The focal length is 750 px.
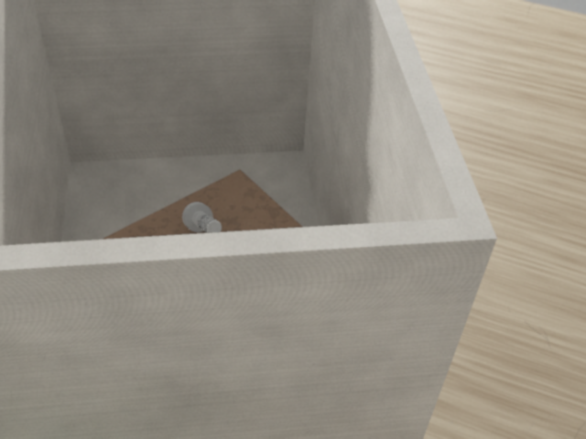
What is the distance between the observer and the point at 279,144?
584mm

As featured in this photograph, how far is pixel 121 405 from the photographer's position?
0.284 meters

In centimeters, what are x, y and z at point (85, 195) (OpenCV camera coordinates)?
(-15.3, -1.8, 54.6)

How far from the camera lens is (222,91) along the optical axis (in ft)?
1.769

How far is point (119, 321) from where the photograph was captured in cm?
24.5

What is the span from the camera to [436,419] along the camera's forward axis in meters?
0.438

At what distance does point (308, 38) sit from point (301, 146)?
0.324 feet

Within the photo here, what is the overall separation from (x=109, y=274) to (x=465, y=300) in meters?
0.122

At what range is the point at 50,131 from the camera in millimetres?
499

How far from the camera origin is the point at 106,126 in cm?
54.9

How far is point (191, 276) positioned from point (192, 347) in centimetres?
4.0

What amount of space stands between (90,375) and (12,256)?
2.48 inches

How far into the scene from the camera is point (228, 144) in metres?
0.577

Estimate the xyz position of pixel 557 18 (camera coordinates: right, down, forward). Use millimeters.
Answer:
(263, -201, 750)

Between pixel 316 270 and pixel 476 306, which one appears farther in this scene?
pixel 476 306

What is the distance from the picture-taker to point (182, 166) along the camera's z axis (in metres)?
0.572

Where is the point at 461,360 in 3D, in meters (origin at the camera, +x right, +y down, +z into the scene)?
(0.104, 0.088, 0.467)

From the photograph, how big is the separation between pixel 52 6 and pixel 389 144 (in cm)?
26.7

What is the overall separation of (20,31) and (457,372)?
12.98 inches
